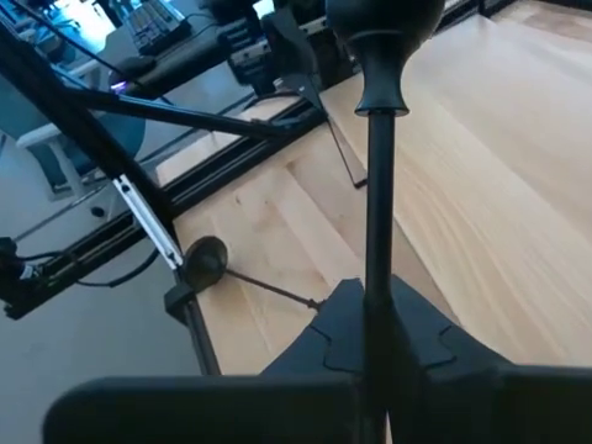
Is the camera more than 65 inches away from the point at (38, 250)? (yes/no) Yes
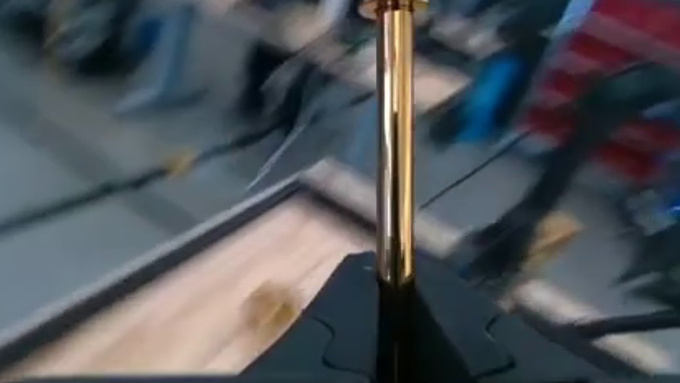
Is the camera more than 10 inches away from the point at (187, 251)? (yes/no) Yes
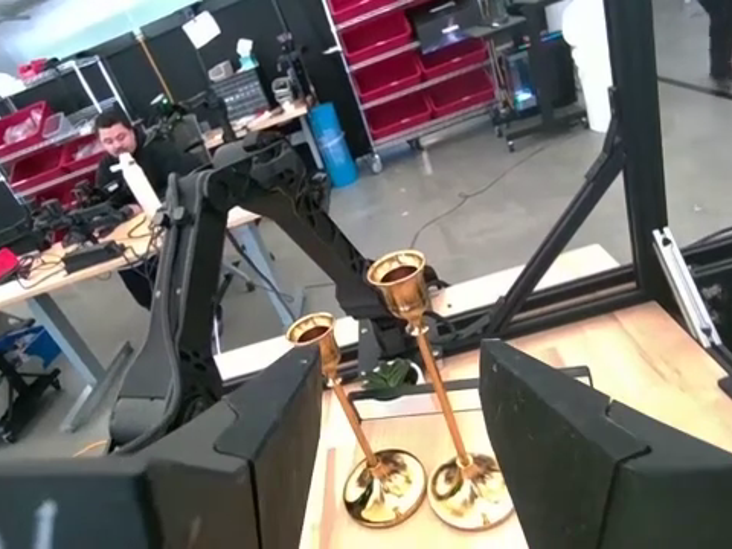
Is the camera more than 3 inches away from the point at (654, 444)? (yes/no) No
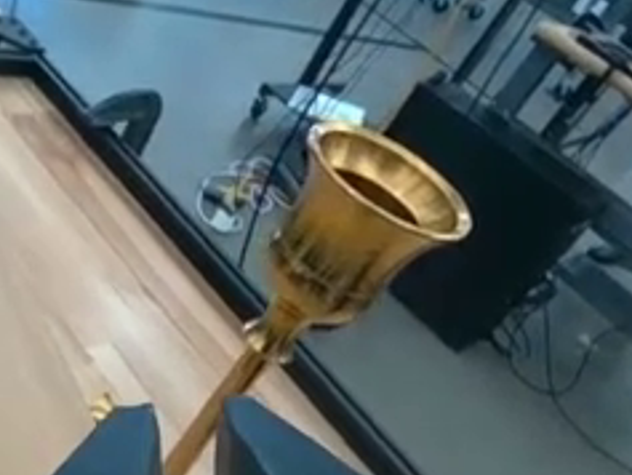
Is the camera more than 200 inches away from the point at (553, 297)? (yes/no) No
